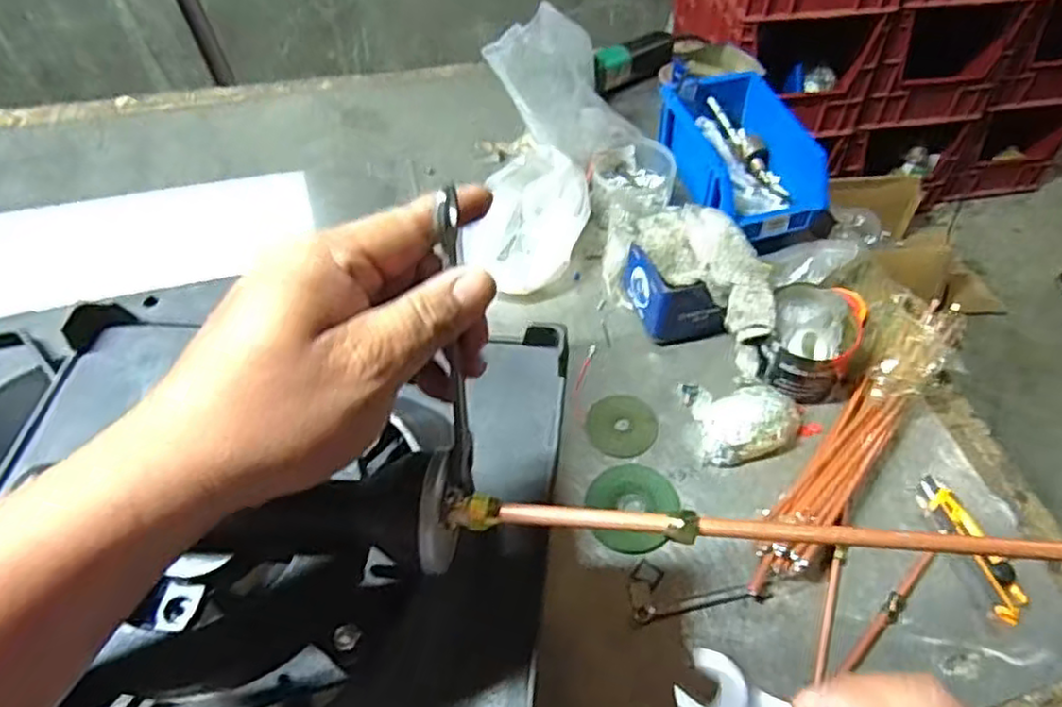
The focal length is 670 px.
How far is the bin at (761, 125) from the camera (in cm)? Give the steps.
Edge pixels: (675, 80), (809, 238)
Physical size across the view ~ 29.6 cm
Size in the image = sqrt((809 - 675)**2 + (238 - 80)**2) = 207 px
Depth = focal length * physical size / size in the image = 670 * 29.6 / 207 = 95.8 cm
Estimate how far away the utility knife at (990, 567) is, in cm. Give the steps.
Edge pixels: (923, 475), (1019, 618)
Physical size across the view ~ 17.8 cm
Size in the image = sqrt((1019 - 923)**2 + (618 - 475)**2) = 172 px
Depth = focal length * physical size / size in the image = 670 * 17.8 / 172 = 69.3 cm
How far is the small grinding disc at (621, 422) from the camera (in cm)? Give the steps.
Edge pixels: (584, 426), (658, 426)
Physical size across the view ~ 8.5 cm
Size in the image = 658 - 584 = 74 px
Depth = focal length * physical size / size in the image = 670 * 8.5 / 74 = 77.0 cm
